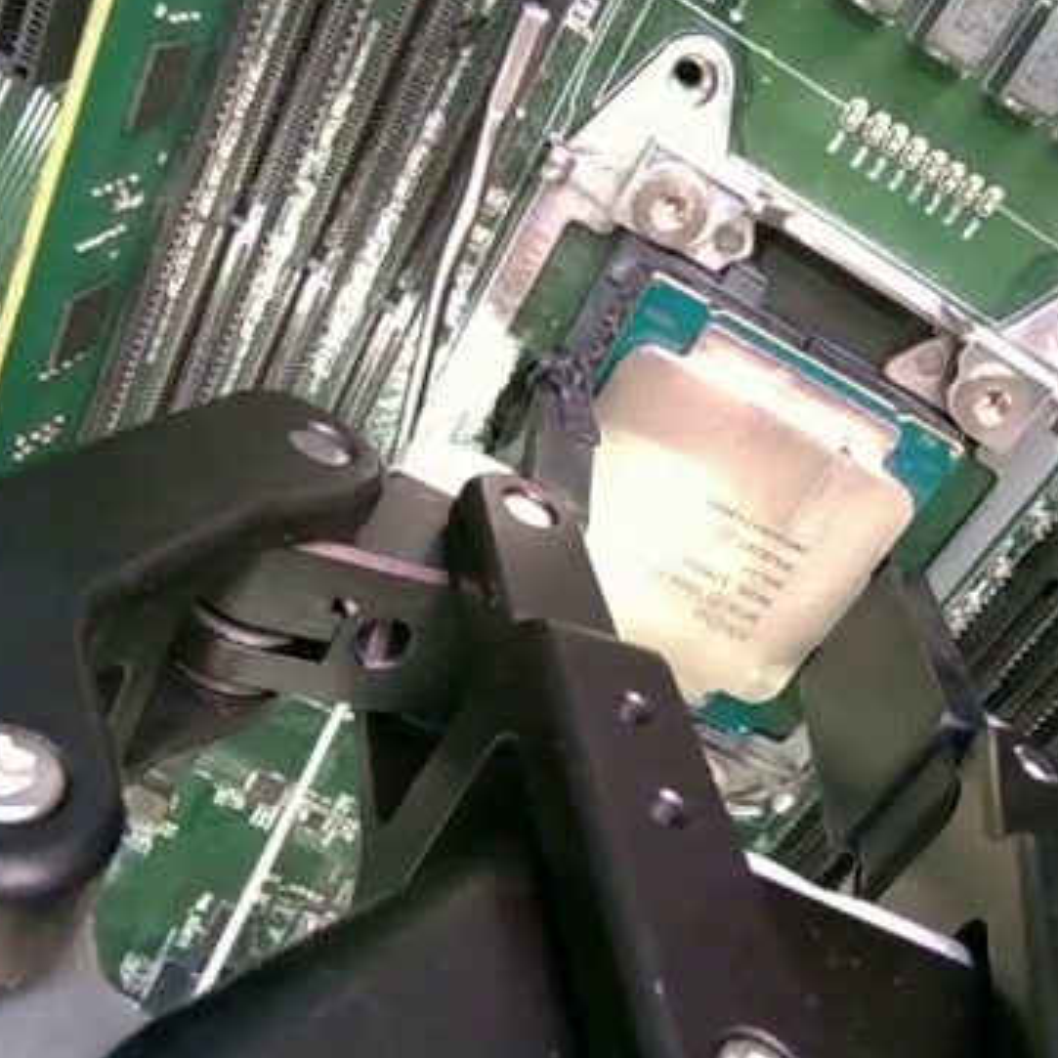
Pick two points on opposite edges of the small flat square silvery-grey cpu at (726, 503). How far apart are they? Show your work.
True span ≈ 4.5 cm
Edges: (582, 402), (858, 595)
Span in pixels = √((858 - 582)² + (595 - 402)²) = 337 px
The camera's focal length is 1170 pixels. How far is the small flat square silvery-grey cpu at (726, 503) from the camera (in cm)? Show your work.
Depth = focal length × true span / span in pixels = 1170 × 4.5 / 337 = 15.6 cm
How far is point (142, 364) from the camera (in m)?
0.150
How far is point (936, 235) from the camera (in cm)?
14.1
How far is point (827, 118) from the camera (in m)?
0.135
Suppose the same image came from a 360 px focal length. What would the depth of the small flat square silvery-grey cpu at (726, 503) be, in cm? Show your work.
Depth = focal length × true span / span in pixels = 360 × 4.5 / 337 = 4.8 cm
